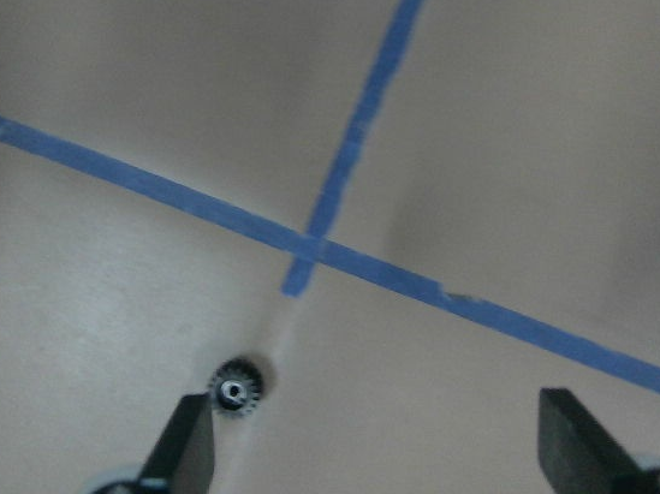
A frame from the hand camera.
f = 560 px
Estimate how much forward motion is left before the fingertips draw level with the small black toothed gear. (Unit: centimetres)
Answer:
7.1 centimetres
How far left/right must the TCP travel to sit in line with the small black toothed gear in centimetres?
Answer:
Left 5.1 centimetres
